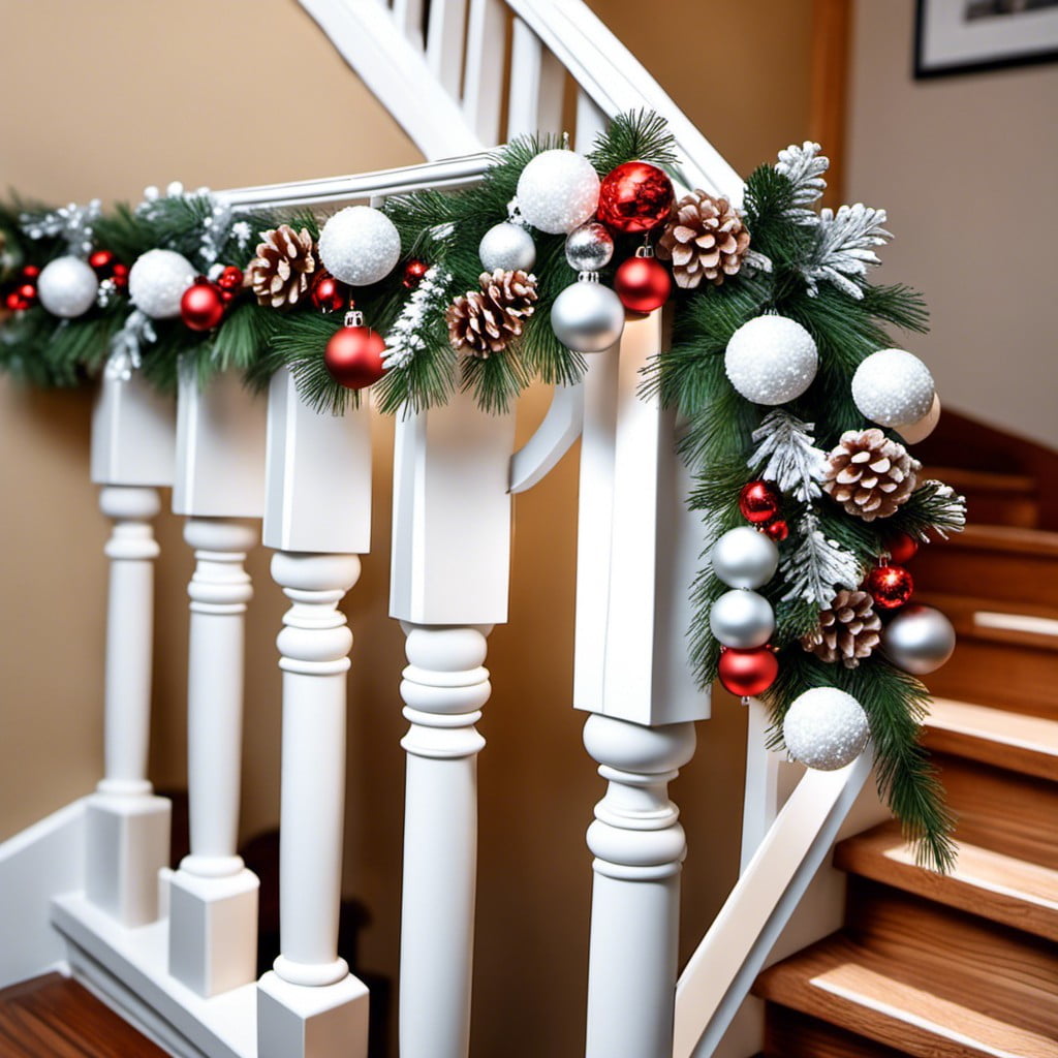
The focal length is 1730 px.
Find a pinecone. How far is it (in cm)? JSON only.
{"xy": [870, 474], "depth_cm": 126.3}
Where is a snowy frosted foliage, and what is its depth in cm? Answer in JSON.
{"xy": [818, 567], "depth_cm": 128.7}
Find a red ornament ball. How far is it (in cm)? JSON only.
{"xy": [634, 198], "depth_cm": 130.8}
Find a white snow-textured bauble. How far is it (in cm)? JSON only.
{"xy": [772, 360], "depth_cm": 126.5}
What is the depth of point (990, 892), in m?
1.877
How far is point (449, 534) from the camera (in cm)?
152.5
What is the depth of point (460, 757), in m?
1.555
